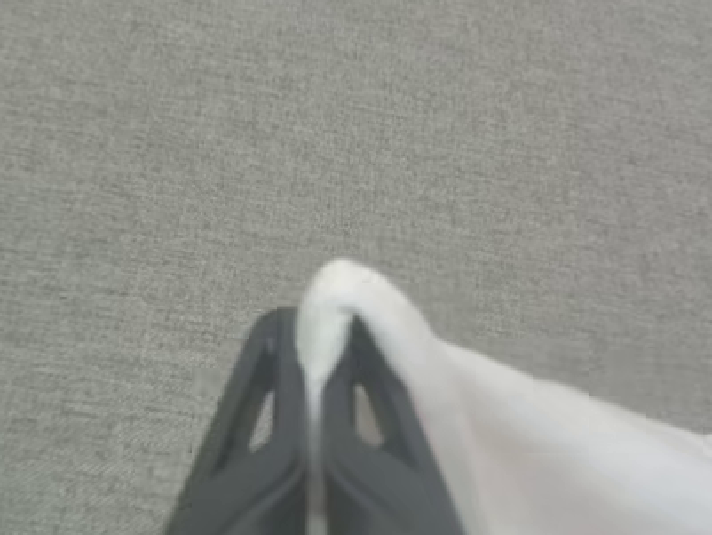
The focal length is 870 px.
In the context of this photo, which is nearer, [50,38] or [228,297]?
[228,297]

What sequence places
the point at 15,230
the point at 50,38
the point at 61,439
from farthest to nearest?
the point at 50,38 > the point at 15,230 > the point at 61,439

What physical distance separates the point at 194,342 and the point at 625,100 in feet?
0.53

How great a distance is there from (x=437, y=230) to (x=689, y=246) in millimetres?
73

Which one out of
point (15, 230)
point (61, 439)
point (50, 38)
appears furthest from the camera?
point (50, 38)

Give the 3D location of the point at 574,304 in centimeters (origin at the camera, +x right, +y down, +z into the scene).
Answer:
(5.5, 0.9, 22.2)

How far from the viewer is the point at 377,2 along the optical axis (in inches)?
11.15

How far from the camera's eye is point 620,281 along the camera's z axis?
0.23m

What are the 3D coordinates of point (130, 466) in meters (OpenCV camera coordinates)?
(-0.045, 0.040, 0.176)

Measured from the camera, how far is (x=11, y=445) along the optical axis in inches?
6.81

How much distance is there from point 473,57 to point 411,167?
2.18 inches

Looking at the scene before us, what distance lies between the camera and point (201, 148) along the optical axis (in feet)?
0.75

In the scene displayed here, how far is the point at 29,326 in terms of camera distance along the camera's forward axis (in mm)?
189

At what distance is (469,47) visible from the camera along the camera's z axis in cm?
27.7

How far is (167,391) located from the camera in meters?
0.19

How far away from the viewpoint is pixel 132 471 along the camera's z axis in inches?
6.89

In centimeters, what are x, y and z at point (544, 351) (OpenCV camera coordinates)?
(4.6, 2.0, 21.2)

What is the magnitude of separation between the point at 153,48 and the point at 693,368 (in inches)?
6.67

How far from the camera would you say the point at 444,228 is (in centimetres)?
22.9

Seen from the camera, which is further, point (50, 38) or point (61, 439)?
point (50, 38)

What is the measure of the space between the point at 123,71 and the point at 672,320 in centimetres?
16.1
